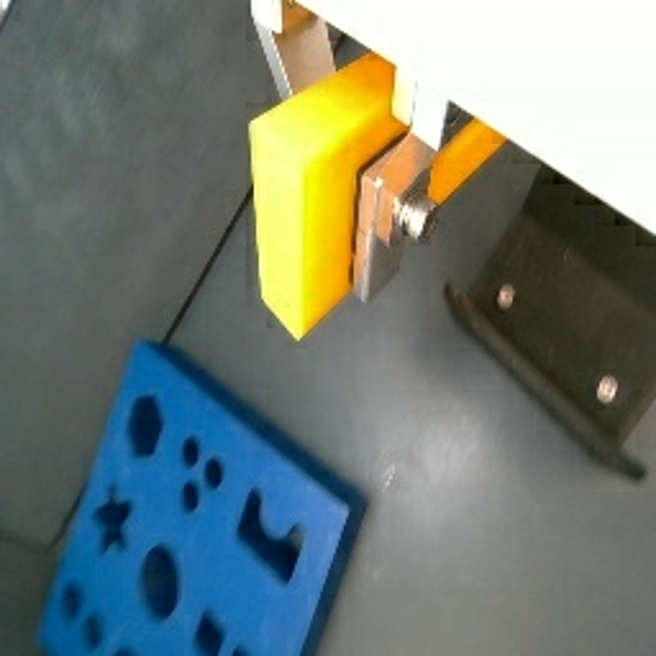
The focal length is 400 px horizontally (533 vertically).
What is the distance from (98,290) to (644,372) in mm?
438

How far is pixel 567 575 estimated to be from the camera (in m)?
0.259

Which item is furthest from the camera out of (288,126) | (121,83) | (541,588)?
(121,83)

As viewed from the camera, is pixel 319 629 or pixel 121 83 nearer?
pixel 319 629

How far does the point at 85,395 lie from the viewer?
0.406m

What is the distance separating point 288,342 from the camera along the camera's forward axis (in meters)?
0.361

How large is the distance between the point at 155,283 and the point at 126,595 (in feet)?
0.691

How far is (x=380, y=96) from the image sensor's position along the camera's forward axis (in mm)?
116

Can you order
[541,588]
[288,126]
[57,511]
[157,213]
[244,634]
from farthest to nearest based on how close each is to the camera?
[57,511] > [157,213] > [244,634] > [541,588] > [288,126]

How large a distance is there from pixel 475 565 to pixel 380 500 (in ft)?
0.243

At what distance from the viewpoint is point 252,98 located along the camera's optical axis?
1.202ft

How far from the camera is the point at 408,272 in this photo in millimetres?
326

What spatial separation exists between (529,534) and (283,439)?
188mm

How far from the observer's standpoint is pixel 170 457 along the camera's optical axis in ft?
1.098

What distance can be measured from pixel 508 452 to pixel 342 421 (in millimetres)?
126

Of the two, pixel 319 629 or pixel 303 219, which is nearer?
pixel 303 219

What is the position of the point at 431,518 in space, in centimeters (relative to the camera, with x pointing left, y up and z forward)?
(-8.3, -10.5, 29.6)

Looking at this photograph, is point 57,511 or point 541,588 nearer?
point 541,588

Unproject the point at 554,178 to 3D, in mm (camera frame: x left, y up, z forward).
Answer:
(-156, 76, 265)

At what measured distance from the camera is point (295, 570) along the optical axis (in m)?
0.280

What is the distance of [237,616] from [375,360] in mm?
179

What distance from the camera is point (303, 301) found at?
0.409ft

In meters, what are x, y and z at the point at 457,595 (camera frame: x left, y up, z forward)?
(-0.098, -0.142, 0.283)
